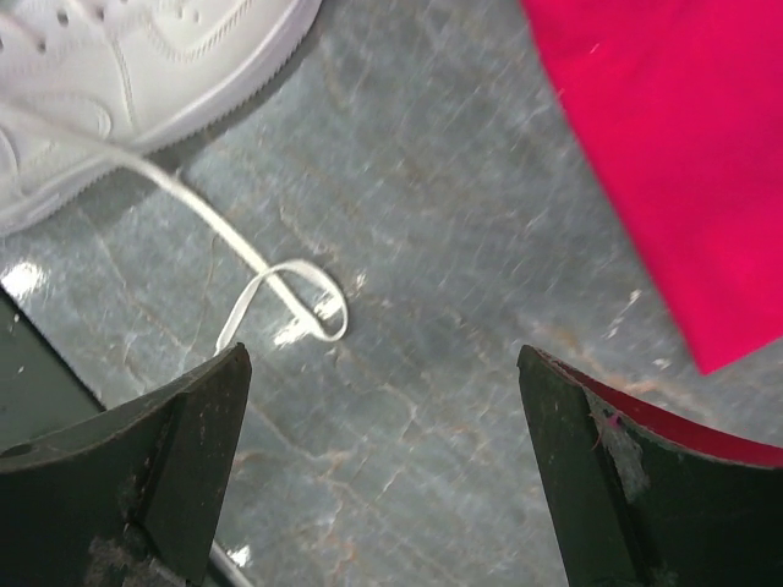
Sweeping sideways from the photo's centre, which direction gets you to the edge without ever passing the shoe near 137,73, left or right? Right
Facing the same way as the lens, would the shoe near 137,73 be off to your right or left? Left
